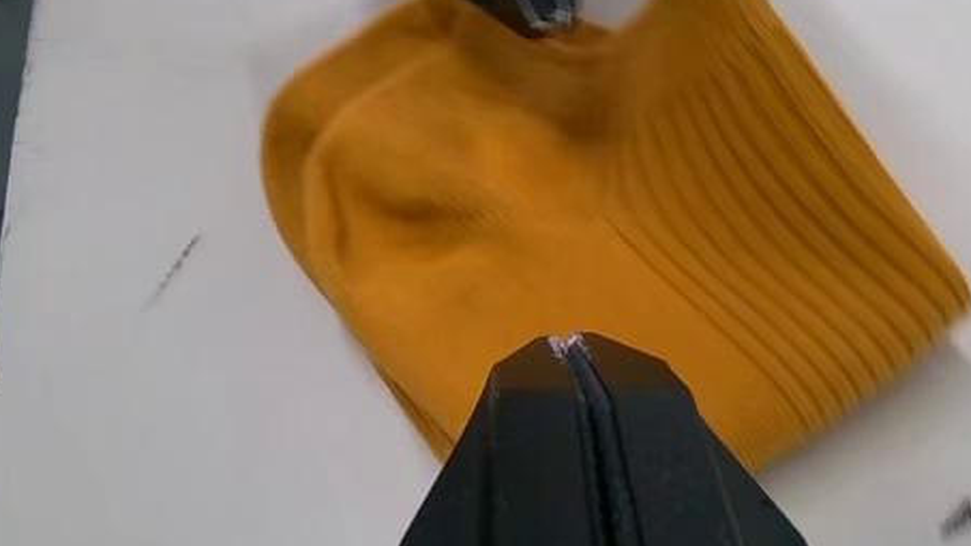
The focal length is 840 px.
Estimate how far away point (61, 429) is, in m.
0.152
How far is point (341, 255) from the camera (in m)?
0.153
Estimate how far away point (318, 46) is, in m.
0.202
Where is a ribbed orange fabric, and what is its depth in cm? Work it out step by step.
Position in the image: (659, 187)
Edges: (380, 368), (820, 77)
Apparent span = sqrt((820 - 380)**2 + (368 - 77)**2) = 528 px
Physical span ~ 8.7 cm
Depth = focal length * physical span / apparent span = 840 * 8.7 / 528 = 13.8 cm
